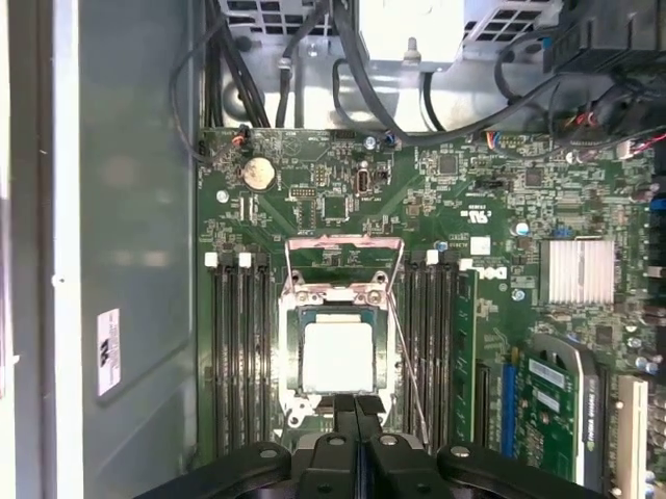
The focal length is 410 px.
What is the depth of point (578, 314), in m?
0.283
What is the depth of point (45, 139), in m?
0.117
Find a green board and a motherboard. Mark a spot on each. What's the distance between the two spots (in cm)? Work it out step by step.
Green board: pixel (456, 194), depth ≈ 27.7 cm
Motherboard: pixel (463, 283), depth ≈ 26.0 cm
Difference across the image ≈ 5.8 cm
Depth difference = 27.7 − 26.0 = 1.7 cm
Total distance = √(difference across the image² + depth difference²) = √(5.8² + 1.7²) = 6.0 cm
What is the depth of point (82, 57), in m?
0.124
